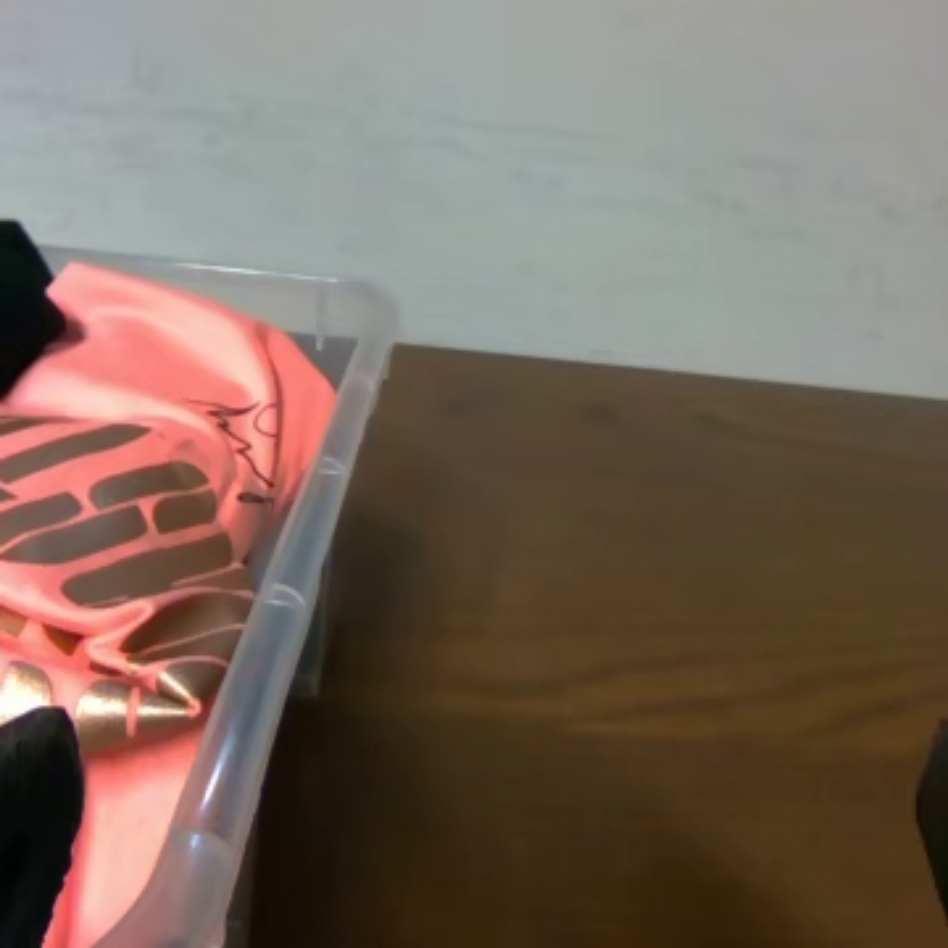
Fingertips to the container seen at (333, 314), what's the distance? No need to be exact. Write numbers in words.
Two hundred sixty-one millimetres
